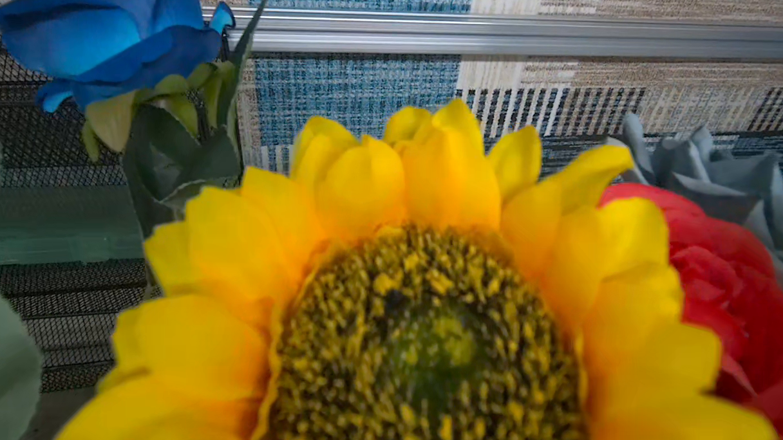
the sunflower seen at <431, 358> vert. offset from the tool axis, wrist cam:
3cm up.
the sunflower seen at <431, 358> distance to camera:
7cm.
